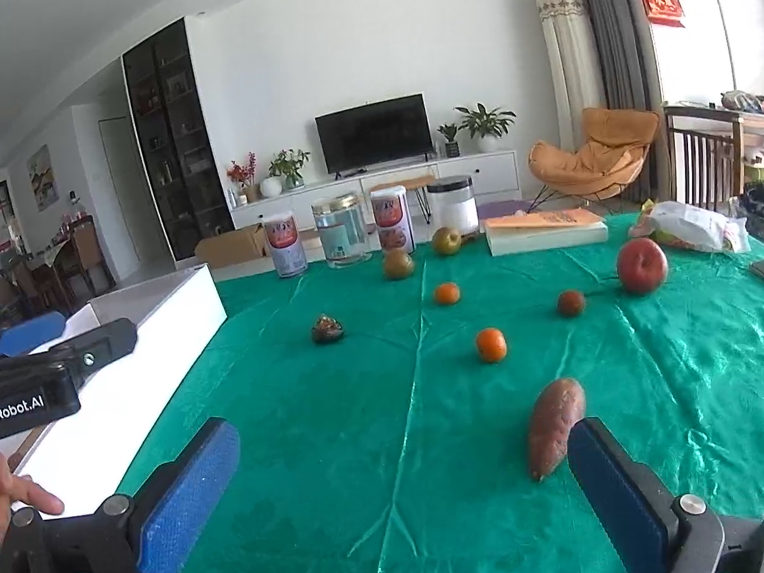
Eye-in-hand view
<question>Any idea how far the white jar at pixel (453, 202) is from the sweet potato at pixel (558, 408) in m? Format: JSON</question>
<answer>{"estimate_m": 0.484}</answer>
<question>Exceeds 0.03 meters in width: the white jar at pixel (453, 202)? Format: JSON</question>
<answer>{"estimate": true}</answer>
<question>Is it the sweet potato or the white jar at pixel (453, 202) that's farther from the camera? Format: JSON</question>
<answer>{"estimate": "white jar"}</answer>
